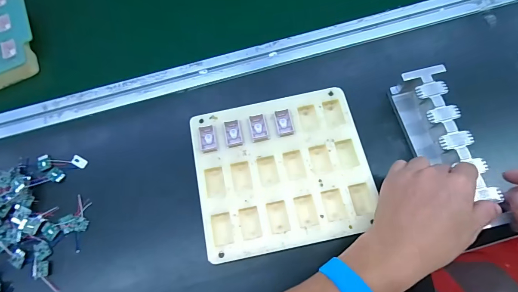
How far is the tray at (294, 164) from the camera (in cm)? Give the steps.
Edges: (198, 193), (366, 157)
Actual size ≈ 20.7 cm
Size in pixels = √((366 - 198)² + (193 - 157)²) = 172 px
Focal length ≈ 300 px
Depth = focal length × actual size / size in pixels = 300 × 20.7 / 172 = 36.1 cm
